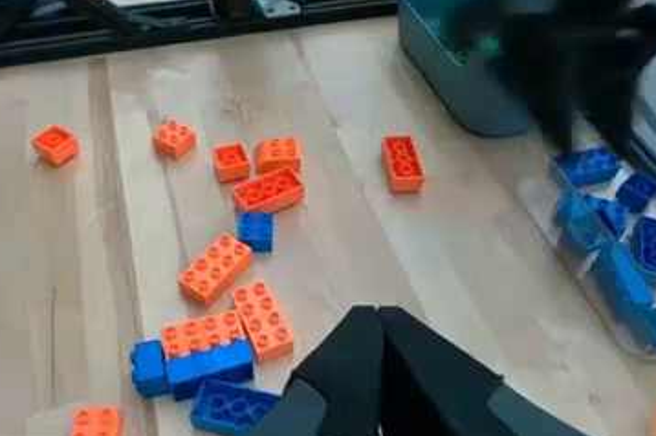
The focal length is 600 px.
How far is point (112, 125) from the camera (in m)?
0.657
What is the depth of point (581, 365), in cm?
49.3
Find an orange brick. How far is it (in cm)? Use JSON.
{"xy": [268, 327], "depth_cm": 48.2}
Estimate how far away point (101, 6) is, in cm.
71.6
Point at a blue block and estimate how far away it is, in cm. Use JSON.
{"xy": [231, 405], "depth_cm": 43.6}
